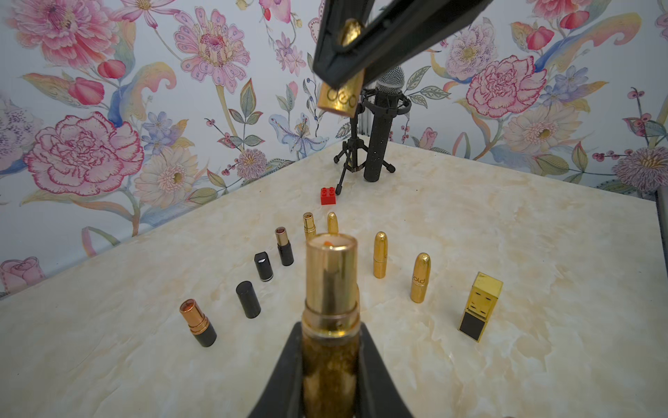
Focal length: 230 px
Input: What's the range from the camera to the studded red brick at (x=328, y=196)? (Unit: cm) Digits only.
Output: 50.6
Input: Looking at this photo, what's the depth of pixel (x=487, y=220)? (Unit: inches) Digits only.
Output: 16.9
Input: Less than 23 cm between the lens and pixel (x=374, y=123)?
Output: No.
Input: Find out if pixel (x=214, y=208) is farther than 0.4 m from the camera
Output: Yes.
